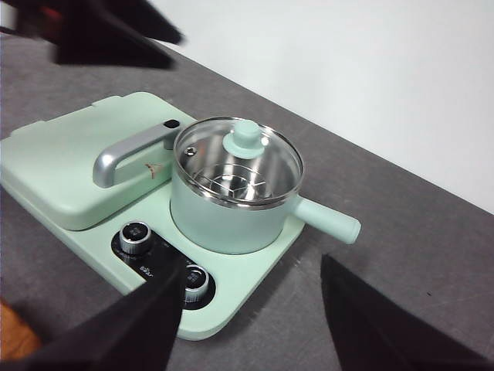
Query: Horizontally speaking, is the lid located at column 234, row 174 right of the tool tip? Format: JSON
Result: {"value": false}
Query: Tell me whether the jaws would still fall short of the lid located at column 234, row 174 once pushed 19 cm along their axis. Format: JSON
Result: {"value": true}
